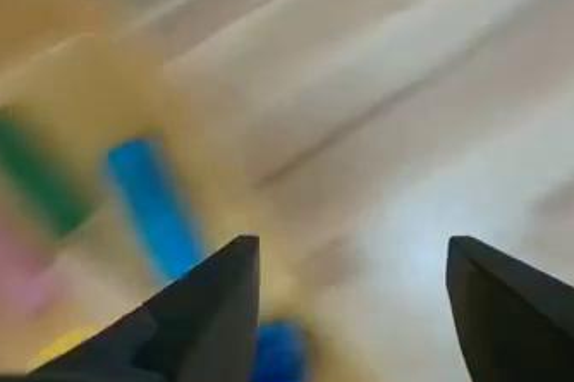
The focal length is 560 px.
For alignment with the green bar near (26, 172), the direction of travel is left.
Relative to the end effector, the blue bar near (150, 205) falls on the left.
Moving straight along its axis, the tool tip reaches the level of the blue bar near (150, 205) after 6.7 inches.
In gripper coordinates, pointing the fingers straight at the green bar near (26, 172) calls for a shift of 6.2 inches left and 2.0 inches down.
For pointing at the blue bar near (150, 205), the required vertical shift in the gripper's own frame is down.
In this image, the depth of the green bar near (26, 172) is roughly 11.5 inches.
